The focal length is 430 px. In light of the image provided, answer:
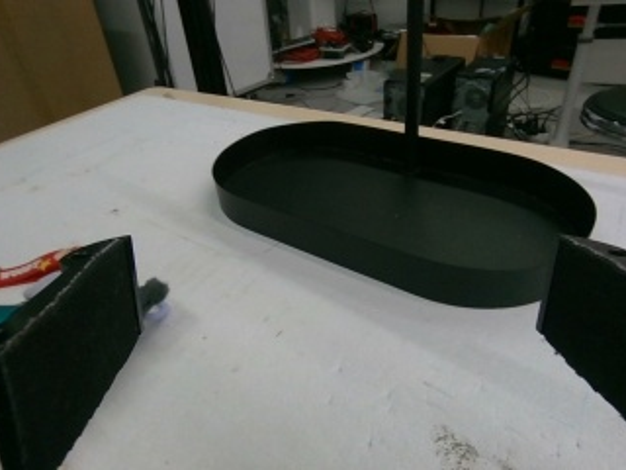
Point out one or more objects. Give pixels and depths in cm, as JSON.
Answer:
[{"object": "red strap", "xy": [0, 273], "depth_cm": 31.1}, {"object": "tray", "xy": [407, 210], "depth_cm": 33.8}]

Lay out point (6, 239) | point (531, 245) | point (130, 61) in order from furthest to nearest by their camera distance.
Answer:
point (130, 61) > point (6, 239) > point (531, 245)

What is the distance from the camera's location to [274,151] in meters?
0.43

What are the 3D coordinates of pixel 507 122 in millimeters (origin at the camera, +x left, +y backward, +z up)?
(-822, -1835, 477)

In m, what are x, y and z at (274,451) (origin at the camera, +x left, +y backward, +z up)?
(0.017, -0.188, -0.096)

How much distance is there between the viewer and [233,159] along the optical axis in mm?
404

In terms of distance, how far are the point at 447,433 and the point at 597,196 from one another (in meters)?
0.25

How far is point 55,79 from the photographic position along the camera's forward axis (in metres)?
1.53

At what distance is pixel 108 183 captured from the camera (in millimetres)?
427

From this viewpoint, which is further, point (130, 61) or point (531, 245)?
point (130, 61)

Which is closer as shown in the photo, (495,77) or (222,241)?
(222,241)

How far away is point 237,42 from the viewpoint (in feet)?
7.46

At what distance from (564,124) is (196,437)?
1.82 m

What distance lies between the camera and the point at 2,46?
4.519 ft

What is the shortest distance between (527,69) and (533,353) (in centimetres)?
252.2

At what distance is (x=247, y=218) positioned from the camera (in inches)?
12.84

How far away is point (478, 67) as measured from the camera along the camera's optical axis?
1.66 m

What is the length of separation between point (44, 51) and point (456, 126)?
155.7 cm
